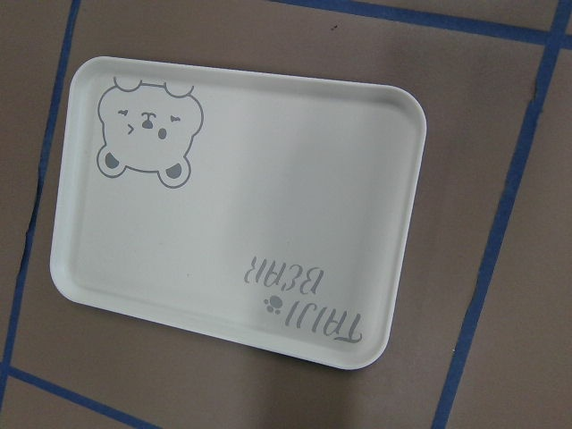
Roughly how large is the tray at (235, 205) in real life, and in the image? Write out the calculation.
Physical span ≈ 30.9 cm
Edges: (58, 191), (407, 232)
Span in the image = √((407 - 58)² + (232 - 191)²) = 351 px
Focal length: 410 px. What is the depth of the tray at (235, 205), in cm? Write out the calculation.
Depth = focal length · physical span / span in the image = 410 · 30.9 / 351 = 36.1 cm
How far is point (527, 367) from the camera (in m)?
0.309
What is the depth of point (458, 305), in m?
0.317
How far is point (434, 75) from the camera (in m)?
0.314
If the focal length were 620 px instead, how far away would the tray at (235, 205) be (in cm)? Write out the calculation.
Depth = focal length · physical span / span in the image = 620 · 30.9 / 351 = 54.6 cm
